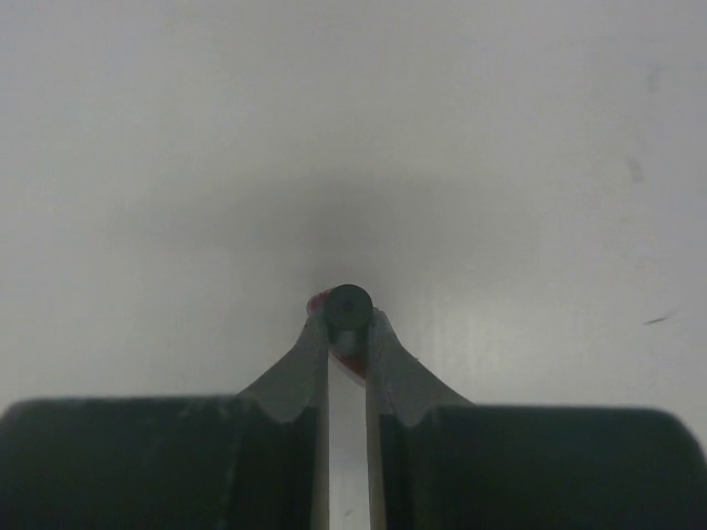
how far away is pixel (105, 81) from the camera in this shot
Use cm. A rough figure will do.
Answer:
20cm.
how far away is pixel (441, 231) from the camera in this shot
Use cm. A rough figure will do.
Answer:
19cm.
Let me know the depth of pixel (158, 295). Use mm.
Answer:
195mm.
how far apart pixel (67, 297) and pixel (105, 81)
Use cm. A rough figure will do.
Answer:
10cm.
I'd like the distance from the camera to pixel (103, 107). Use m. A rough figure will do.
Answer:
0.20m.
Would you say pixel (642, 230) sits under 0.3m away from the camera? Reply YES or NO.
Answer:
YES.
